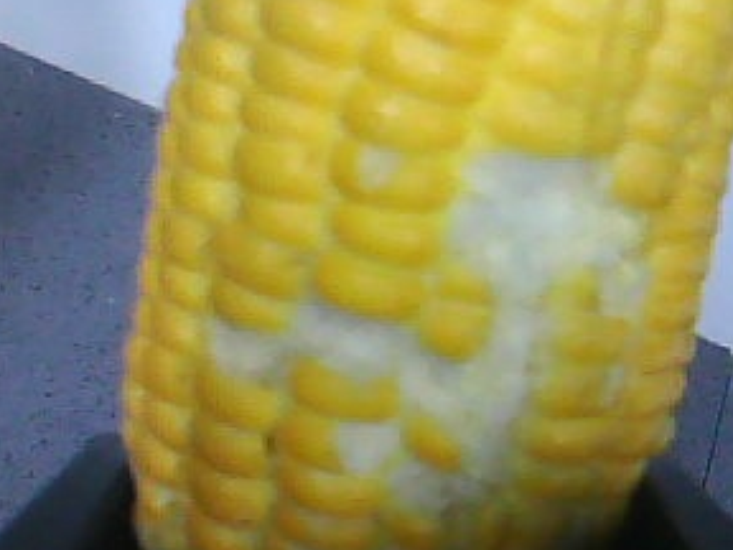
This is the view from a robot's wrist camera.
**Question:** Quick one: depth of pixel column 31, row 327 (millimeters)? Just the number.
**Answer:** 536

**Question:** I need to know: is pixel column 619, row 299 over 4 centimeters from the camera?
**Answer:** Yes

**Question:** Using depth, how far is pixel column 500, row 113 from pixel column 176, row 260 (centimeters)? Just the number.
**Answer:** 2.8

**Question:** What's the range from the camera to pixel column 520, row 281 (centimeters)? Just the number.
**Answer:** 9.1

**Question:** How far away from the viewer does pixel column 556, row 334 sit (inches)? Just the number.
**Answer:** 3.6

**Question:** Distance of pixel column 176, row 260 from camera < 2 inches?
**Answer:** No

